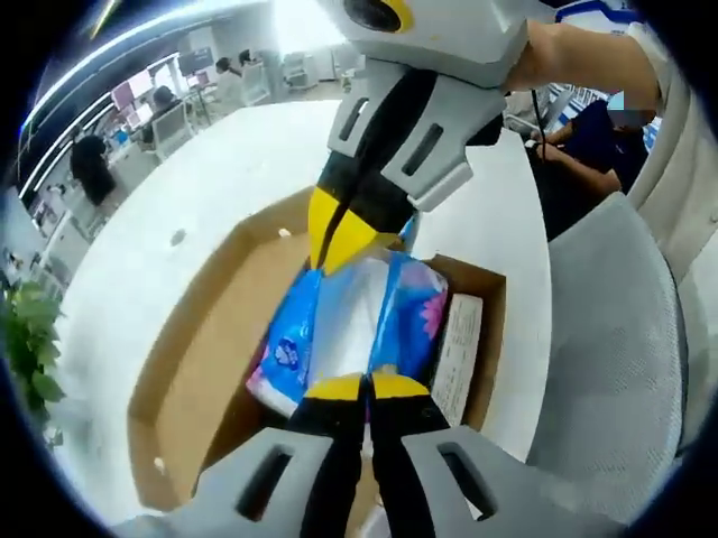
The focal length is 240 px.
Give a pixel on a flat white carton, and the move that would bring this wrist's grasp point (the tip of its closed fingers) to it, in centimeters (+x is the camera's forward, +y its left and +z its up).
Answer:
[454, 359], offset (3.2, -6.6, -1.7)

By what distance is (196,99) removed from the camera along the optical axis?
204.2 centimetres

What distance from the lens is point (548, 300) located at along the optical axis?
9.46 inches

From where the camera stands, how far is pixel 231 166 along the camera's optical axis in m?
0.462

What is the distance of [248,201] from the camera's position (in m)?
0.371

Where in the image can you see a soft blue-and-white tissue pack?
(359, 319)

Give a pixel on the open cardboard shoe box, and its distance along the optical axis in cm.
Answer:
(202, 359), 17.5 cm

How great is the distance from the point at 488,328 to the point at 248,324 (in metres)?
0.190

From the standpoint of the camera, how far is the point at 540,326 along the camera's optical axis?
8.79 inches

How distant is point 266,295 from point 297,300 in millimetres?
64

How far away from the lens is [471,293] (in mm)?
188

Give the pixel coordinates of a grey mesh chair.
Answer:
(613, 336)

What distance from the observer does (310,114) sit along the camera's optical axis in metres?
0.615

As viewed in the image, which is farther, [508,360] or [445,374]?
[508,360]

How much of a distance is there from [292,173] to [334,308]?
0.364 meters

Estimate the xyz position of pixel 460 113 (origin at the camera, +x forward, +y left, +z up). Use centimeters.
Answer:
(7.9, -3.9, 6.4)

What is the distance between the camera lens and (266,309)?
0.548 ft

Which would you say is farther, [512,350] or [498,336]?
[512,350]

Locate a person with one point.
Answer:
(585,129)

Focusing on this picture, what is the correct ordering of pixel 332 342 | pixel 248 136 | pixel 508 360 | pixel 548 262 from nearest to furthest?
pixel 332 342 < pixel 508 360 < pixel 548 262 < pixel 248 136

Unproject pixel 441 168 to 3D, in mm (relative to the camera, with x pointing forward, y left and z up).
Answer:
(89, -30, 41)

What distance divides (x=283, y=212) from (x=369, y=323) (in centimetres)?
15.6
